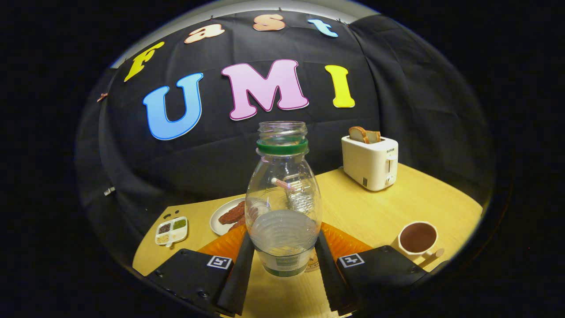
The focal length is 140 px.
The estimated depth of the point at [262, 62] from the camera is 49.4 cm.
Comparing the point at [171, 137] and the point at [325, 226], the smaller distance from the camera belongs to the point at [325, 226].
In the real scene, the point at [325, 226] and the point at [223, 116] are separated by 56.9 cm, point to point.
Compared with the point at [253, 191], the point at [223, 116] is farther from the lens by 42.2 cm.
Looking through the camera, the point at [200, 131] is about 50.2 cm away.
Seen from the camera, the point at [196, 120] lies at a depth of 48.2 cm.
